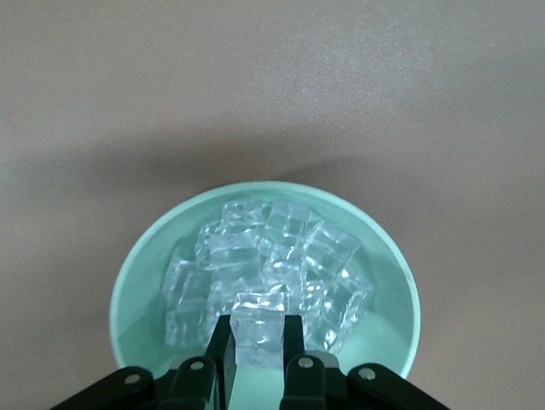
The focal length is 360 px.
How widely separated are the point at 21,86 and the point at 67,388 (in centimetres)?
18.0

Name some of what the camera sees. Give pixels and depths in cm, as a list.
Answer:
- bowl (136, 269): 15.8 cm

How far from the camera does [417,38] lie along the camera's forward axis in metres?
0.18

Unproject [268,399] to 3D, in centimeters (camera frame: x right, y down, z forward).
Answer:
(-0.2, 10.4, 19.3)

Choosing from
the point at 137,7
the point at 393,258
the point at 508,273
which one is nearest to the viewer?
the point at 393,258

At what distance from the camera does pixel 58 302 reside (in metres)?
0.21

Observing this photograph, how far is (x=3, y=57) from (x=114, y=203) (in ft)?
0.29

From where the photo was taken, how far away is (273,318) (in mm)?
153

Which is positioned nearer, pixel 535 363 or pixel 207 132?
pixel 207 132

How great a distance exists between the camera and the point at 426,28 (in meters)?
0.17

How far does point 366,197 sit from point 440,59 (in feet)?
0.26

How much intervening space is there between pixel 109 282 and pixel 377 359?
0.500ft

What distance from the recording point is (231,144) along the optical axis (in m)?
0.19

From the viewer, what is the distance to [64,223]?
0.20 metres

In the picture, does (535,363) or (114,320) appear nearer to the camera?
(114,320)

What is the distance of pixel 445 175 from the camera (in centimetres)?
19.3

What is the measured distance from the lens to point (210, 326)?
18.4cm

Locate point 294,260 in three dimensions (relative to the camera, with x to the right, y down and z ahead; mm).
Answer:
(11, 27, 178)
